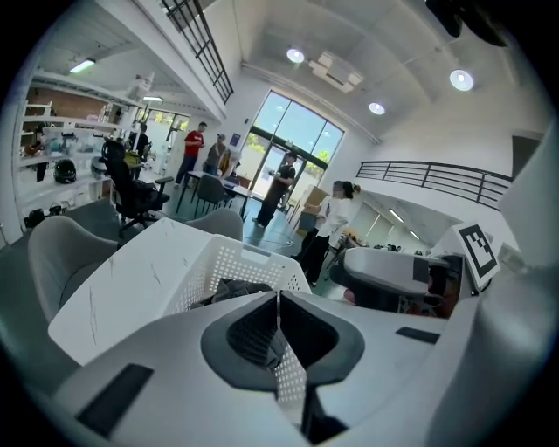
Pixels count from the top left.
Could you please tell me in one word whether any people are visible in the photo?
Yes
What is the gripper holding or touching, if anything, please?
Nothing that can be seen.
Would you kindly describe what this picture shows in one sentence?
A wide-angle view from a robot's gripper shows a white basket with dark material inside beside a white table, with several people standing in a bright, high-ceilinged room behind it.
Estimate depth: the basket at 224,262. Report lengths in feet. Roughly is fine.
1 ft.
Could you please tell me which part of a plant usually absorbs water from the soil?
The roots usually absorb water from the soil.
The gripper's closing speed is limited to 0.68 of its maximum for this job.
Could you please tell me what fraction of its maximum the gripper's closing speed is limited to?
The gripper's closing speed is limited to 0.68 of its maximum.
